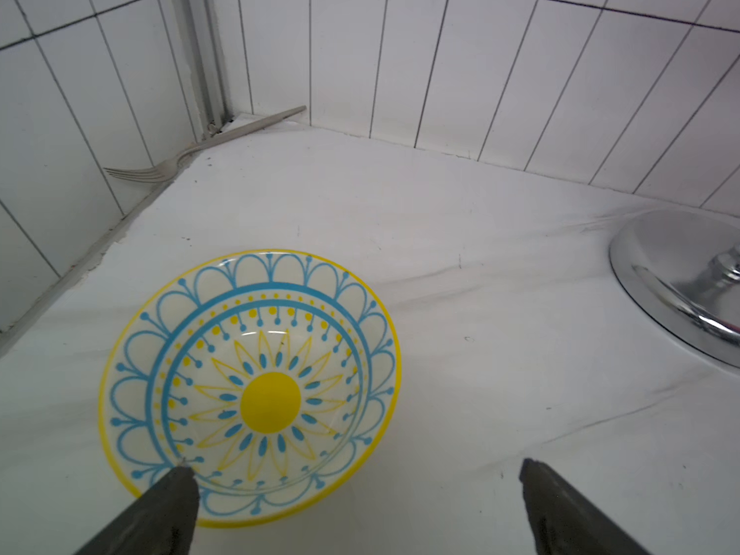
In gripper coordinates, the vertical delta from the gripper's pointing axis to the fork at column 165, row 171 is 3.9 centimetres up.
I need to move sideways to line up with the fork at column 165, row 171, and the move is 17.6 centimetres to the left.
For alignment with the small patterned bowl at column 251, row 388, the direction of travel is left.
